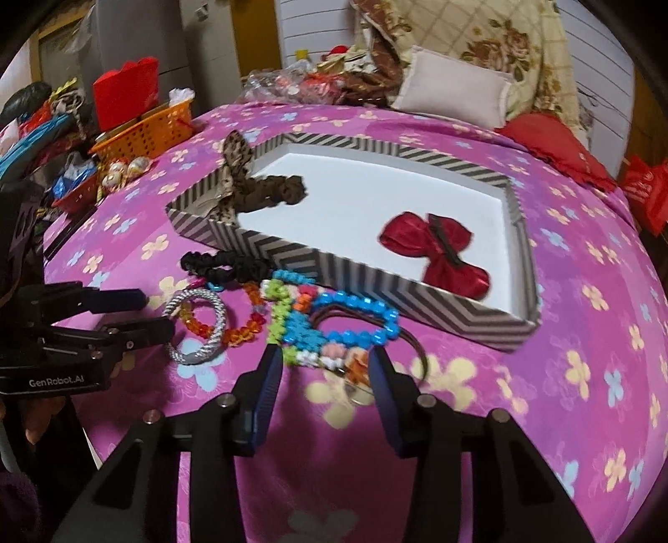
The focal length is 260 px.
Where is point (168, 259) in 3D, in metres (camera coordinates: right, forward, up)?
(-0.155, 0.223, 0.027)

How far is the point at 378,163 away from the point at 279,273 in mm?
227

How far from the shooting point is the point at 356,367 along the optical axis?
0.448 feet

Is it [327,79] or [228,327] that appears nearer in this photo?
[228,327]

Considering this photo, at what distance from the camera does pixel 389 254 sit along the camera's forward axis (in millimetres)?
199

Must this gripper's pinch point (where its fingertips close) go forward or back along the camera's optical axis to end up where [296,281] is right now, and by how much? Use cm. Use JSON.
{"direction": "forward", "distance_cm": 4.7}

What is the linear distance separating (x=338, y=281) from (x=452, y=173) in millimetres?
228

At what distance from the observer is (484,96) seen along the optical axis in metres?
0.565

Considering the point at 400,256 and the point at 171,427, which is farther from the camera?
the point at 400,256

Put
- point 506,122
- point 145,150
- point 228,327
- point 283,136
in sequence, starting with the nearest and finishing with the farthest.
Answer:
point 228,327, point 283,136, point 145,150, point 506,122

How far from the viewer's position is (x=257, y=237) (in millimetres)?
173

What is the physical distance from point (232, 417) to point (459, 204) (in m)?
0.285

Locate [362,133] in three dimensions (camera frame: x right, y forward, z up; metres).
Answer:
(0.077, 0.423, 0.293)

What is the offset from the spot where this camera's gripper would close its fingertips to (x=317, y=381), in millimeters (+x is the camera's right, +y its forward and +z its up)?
(-4, 10, -18)

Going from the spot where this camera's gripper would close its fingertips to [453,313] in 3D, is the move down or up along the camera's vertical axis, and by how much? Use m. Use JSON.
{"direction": "up", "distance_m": 0.020}

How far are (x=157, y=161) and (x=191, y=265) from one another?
1.526 ft

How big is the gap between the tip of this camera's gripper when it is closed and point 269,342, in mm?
39

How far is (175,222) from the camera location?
22.2 centimetres

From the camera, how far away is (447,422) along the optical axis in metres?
0.063

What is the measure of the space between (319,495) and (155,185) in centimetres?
49.6

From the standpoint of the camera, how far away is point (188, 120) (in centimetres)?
54.2

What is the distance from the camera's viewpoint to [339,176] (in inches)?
11.53

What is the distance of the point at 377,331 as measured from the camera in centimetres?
14.9

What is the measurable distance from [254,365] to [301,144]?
32.4cm

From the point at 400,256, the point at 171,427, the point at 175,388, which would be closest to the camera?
the point at 171,427

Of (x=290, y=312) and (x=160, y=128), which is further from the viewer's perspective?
(x=160, y=128)

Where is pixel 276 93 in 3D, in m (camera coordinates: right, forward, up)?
(-0.185, 0.804, 0.774)
